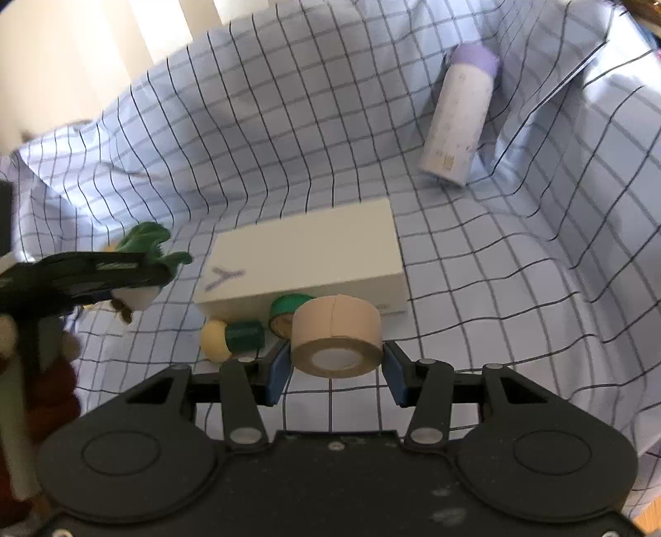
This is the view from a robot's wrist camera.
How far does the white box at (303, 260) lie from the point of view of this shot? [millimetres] The white box at (303, 260) sits about 234 millimetres away.
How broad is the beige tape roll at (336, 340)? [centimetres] Around 3.7 centimetres across.
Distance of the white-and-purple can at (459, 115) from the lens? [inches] 11.1 inches or so.
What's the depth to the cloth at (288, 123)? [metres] 0.362 metres.
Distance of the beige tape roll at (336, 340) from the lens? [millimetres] Close to 116 millimetres.
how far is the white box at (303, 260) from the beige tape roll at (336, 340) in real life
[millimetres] Roughly 126 millimetres.
